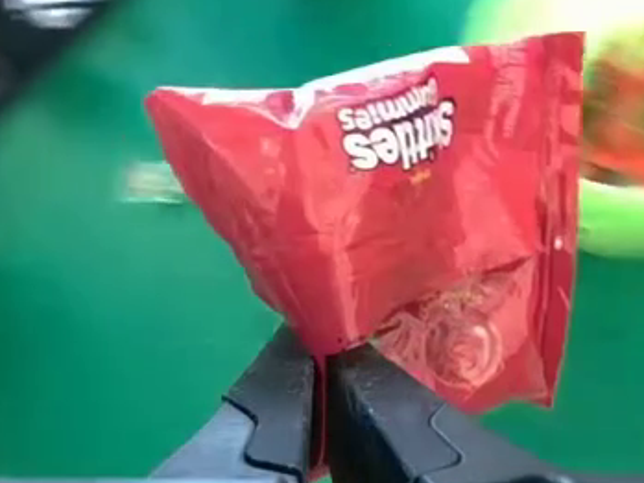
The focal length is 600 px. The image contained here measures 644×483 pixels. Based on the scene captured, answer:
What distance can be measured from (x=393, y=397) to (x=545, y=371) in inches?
2.27

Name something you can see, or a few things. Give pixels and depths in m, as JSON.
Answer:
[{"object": "red candy packet", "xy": [393, 203], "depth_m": 0.098}]

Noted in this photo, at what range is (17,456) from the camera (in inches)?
16.27

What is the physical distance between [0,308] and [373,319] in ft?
1.513

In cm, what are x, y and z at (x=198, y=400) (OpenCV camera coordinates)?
(-8.2, 10.5, 38.8)

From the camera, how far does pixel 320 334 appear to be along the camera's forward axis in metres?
0.094

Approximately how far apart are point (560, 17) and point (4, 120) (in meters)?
0.484

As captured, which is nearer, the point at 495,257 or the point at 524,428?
the point at 495,257

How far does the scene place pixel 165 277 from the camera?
431 millimetres

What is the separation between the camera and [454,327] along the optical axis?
0.113 meters

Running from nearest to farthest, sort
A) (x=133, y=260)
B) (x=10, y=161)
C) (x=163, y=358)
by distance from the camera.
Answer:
(x=163, y=358) → (x=133, y=260) → (x=10, y=161)

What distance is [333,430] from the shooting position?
0.299ft

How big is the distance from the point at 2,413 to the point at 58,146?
23.1 cm

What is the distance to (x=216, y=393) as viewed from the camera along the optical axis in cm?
38.6

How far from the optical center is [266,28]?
0.488 meters

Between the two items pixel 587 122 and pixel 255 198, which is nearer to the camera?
pixel 255 198

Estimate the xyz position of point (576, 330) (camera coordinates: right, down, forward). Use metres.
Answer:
(0.138, 0.049, 0.339)

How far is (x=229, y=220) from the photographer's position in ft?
0.306
